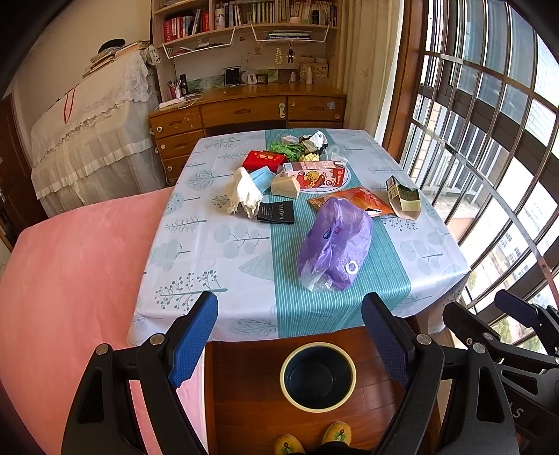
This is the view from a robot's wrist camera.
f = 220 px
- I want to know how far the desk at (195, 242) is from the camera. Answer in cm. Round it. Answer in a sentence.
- I'd say 36 centimeters.
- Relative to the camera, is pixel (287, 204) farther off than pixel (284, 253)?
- yes
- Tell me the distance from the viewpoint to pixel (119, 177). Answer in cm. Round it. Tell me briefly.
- 107 centimeters, roughly.
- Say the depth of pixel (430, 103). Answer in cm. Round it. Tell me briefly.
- Estimated at 67 centimeters.
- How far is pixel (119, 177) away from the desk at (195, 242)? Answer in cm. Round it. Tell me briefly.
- Estimated: 128 centimeters.
